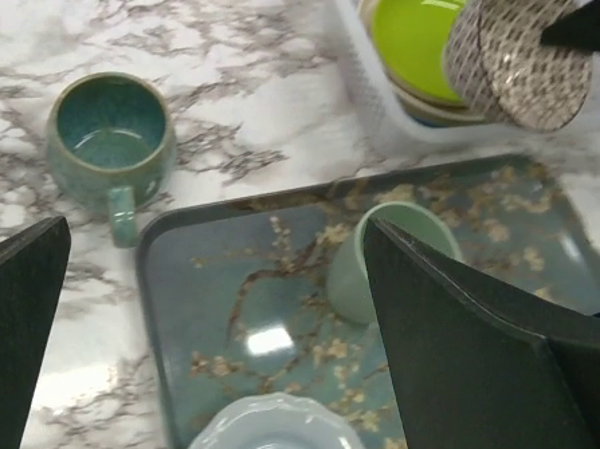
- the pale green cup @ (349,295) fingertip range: 27.2cm
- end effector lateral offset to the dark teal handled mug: 11.1cm to the left
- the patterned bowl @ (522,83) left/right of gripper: Right
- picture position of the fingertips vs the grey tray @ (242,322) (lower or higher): Higher
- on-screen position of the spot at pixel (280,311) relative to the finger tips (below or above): Below
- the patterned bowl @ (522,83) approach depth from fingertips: 20.6cm
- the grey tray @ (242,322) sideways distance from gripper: 1.0cm to the right
